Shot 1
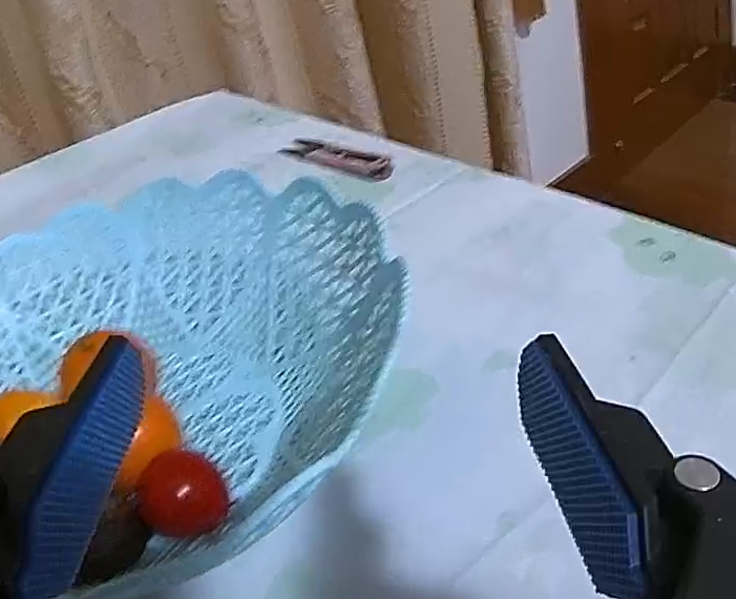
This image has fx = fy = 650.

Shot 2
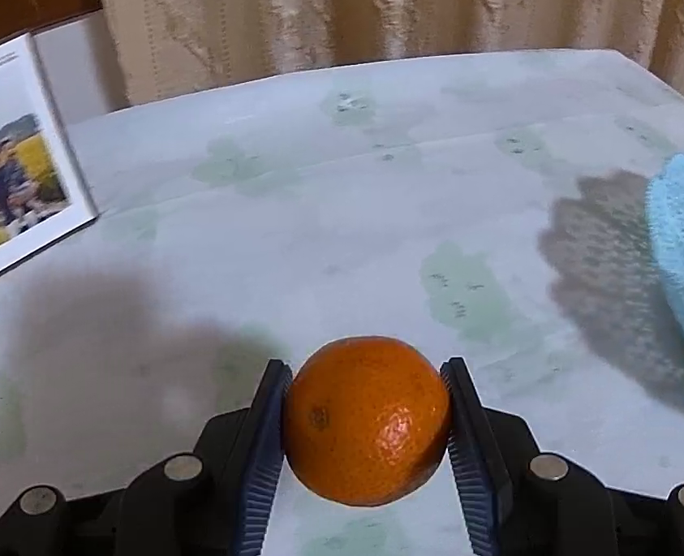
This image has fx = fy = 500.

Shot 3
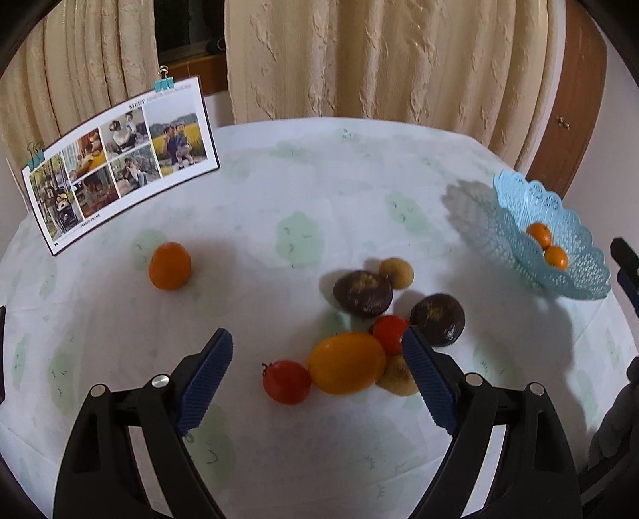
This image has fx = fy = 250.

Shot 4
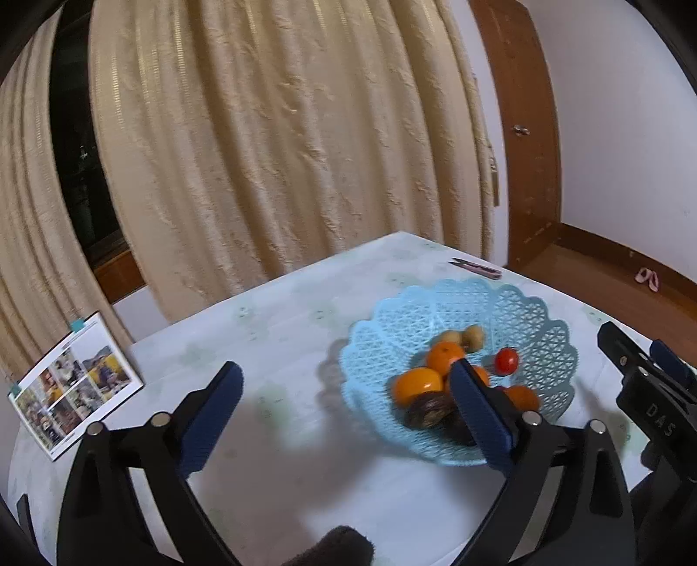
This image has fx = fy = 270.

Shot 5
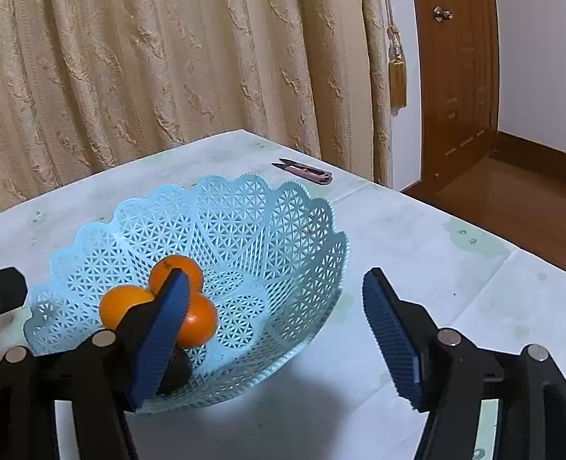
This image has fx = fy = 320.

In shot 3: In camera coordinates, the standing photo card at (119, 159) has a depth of 0.216 m.
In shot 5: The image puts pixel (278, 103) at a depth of 0.811 m.
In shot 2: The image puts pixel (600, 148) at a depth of 0.362 m.
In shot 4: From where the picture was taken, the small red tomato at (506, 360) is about 0.217 m away.
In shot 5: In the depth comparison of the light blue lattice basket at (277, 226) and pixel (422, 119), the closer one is the light blue lattice basket at (277, 226).
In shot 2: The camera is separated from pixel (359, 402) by 0.095 m.
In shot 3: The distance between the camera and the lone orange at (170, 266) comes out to 0.163 m.
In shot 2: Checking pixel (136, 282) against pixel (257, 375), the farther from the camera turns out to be pixel (136, 282).
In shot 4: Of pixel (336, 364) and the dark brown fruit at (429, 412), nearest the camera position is the dark brown fruit at (429, 412).
